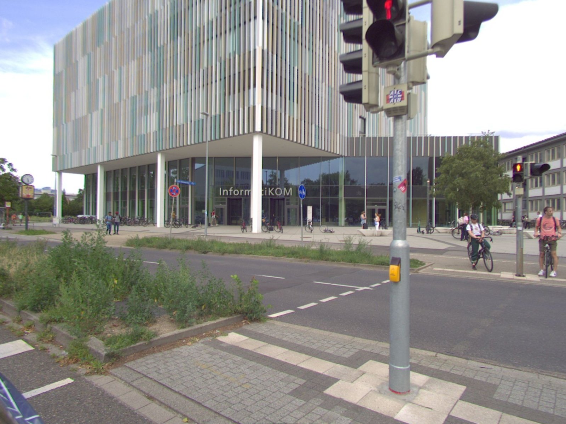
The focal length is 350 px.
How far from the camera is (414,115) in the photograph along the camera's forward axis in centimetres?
287

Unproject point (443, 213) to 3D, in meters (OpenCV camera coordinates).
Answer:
(34.59, 0.35, 75.82)

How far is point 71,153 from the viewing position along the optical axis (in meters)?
51.9

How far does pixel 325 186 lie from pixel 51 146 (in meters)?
45.3

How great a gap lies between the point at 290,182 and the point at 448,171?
21423 mm

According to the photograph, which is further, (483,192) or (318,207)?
(318,207)

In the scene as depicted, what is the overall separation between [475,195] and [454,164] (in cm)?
237

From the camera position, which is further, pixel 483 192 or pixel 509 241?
pixel 483 192

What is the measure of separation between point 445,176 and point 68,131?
175ft

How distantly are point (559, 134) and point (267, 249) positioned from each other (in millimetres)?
45915

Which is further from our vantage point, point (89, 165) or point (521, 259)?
point (89, 165)

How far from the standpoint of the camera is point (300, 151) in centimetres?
3748

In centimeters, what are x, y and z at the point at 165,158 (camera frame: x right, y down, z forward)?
(-1387, -614, 4161)

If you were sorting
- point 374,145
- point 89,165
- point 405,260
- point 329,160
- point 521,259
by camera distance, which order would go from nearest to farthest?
1. point 405,260
2. point 521,259
3. point 374,145
4. point 329,160
5. point 89,165

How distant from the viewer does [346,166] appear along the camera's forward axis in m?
39.9

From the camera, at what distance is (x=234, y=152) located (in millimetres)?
37597

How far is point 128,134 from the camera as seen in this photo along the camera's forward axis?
41.4 metres

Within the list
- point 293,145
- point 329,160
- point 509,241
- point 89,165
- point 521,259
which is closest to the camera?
point 521,259

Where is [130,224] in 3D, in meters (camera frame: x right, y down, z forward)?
(-18.91, 1.49, 43.79)

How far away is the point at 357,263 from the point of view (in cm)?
1153

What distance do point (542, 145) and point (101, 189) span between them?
2341 inches

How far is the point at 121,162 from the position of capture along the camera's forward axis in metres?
44.9

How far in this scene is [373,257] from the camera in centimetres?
1269
